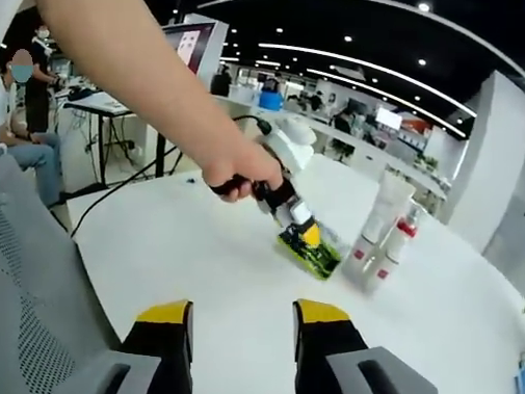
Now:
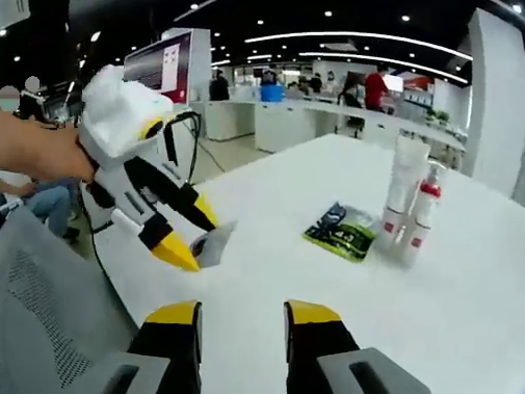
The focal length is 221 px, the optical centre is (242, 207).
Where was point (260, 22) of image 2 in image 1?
[279, 30]
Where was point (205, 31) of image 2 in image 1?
[225, 25]
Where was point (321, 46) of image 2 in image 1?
[331, 67]
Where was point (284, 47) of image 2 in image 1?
[294, 59]
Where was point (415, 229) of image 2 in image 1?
[383, 261]
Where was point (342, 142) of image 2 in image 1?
[328, 164]
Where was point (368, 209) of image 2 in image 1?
[339, 231]
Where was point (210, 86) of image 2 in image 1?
[213, 79]
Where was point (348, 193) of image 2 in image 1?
[325, 213]
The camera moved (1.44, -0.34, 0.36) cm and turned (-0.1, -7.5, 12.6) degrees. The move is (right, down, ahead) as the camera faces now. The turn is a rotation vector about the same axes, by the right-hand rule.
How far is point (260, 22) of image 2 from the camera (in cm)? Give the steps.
Match in image 1: (279, 30)
Lens distortion: too large to triangulate
Estimated depth ~ 354.6 cm
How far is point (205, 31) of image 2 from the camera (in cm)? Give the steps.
Match in image 1: (225, 25)
Lens distortion: too large to triangulate
Estimated depth ~ 359.8 cm
